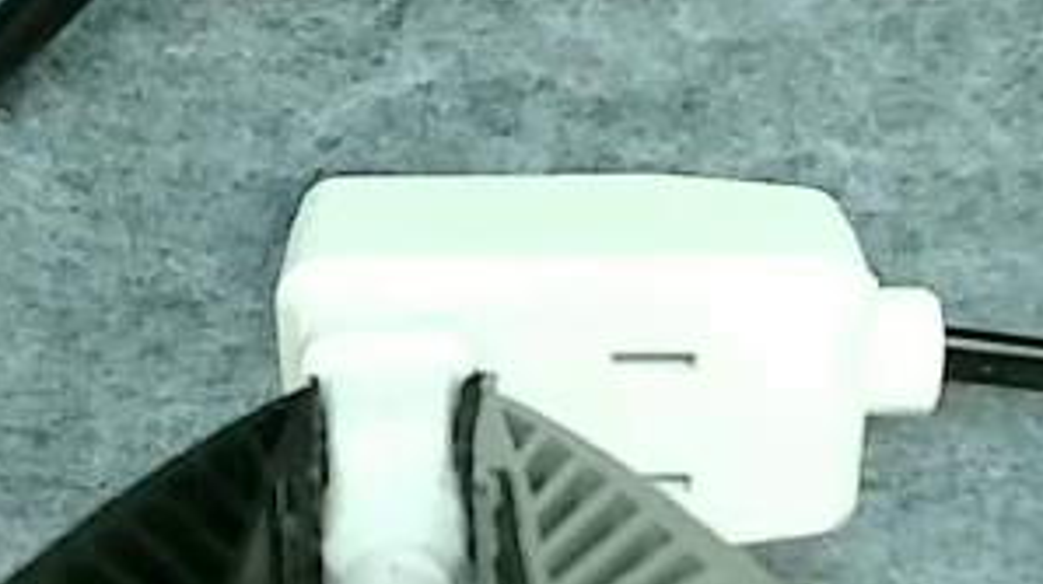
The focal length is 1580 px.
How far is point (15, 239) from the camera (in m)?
0.148
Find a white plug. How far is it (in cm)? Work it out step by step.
Position in the image: (705, 326)
Opposite edges: (305, 203), (907, 411)
Span in the image = √((907 − 305)² + (411 − 203)²) = 637 px
Actual span ≈ 5.8 cm
Depth = focal length × actual span ÷ span in the image = 1580 × 5.8 ÷ 637 = 14.4 cm
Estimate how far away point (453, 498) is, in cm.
13.0
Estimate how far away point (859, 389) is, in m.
0.138
